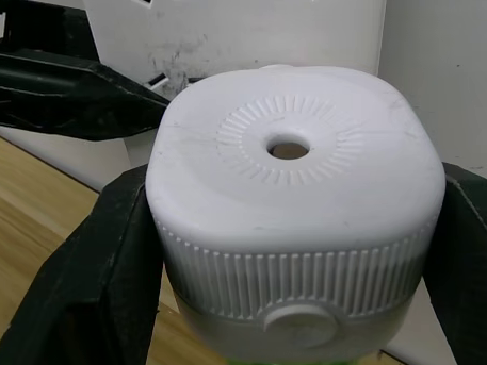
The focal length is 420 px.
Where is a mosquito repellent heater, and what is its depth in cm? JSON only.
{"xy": [292, 197], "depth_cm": 7.0}
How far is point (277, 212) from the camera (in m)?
0.068
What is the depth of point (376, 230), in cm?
6.6
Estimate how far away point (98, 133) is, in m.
0.130
